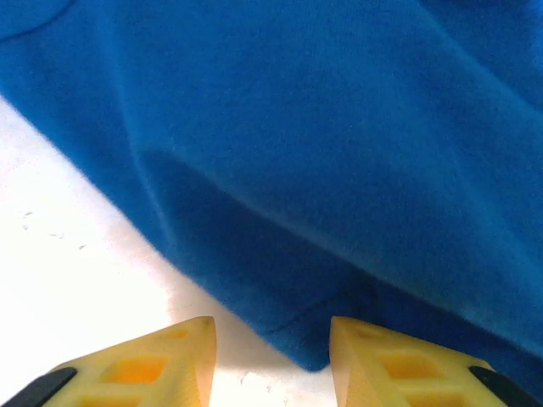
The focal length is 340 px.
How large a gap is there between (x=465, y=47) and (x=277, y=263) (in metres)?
0.076

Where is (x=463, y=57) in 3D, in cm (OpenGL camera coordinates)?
(4.7, 3.7, -8.1)

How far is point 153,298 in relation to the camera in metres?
0.101

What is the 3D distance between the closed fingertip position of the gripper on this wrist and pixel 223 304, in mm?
16

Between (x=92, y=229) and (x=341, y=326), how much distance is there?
76 mm

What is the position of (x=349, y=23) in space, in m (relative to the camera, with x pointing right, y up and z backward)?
(0.019, 0.044, -0.079)

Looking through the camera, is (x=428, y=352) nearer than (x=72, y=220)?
Yes

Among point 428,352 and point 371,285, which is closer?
point 428,352

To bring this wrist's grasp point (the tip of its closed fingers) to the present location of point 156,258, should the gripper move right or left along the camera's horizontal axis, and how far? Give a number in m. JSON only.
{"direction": "left", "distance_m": 0.035}

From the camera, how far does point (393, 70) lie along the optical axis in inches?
3.19

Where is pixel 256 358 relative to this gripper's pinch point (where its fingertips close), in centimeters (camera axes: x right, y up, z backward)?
(-0.5, -1.2, -1.1)

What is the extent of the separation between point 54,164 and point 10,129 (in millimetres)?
15

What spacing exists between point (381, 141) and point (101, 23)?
0.247 ft

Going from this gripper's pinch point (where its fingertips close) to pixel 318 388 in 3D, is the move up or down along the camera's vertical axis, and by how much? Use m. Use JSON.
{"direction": "down", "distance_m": 0.024}

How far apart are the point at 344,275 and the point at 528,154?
5.6cm

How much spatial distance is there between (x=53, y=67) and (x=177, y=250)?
0.059m

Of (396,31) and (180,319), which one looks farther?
(180,319)

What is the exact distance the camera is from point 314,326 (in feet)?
0.317

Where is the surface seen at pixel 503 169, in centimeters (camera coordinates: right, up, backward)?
(5.9, 1.0, -8.5)

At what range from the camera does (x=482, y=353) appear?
9.4 cm

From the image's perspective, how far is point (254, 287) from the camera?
3.72 inches

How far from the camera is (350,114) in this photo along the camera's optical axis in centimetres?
7.7

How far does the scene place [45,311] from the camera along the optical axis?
0.101 meters

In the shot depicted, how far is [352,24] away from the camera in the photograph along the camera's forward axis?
7.9 cm

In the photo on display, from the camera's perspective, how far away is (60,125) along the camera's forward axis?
8.9 centimetres
